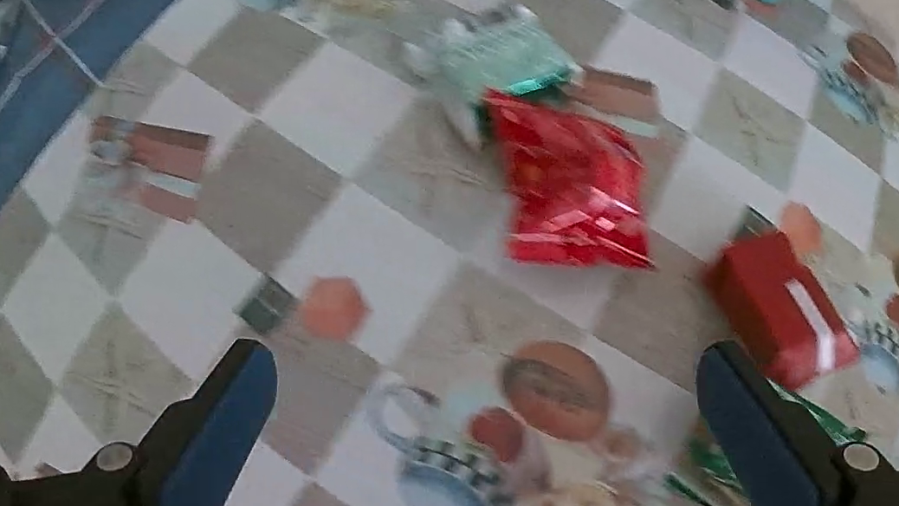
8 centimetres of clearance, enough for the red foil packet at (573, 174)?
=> yes
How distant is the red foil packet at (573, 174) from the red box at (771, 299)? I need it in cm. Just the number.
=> 10.5
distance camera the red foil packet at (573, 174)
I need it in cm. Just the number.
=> 21.6
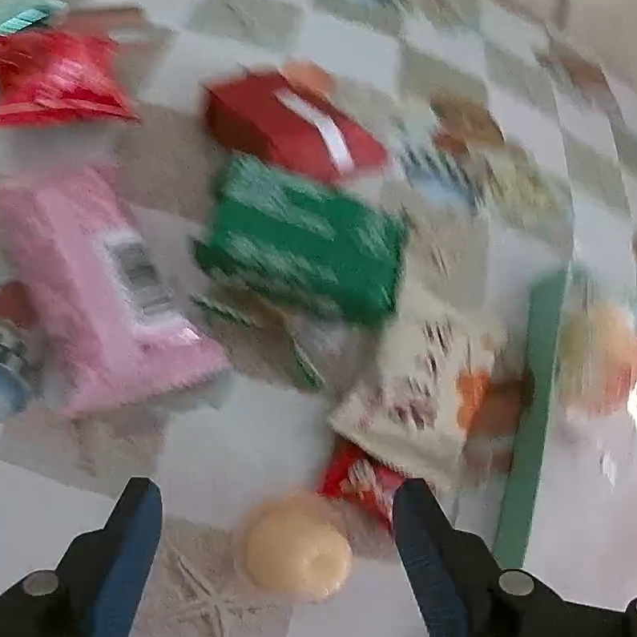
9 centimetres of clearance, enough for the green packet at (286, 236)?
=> yes
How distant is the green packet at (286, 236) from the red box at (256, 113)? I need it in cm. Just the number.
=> 6.9
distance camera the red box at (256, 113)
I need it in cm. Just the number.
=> 19.1
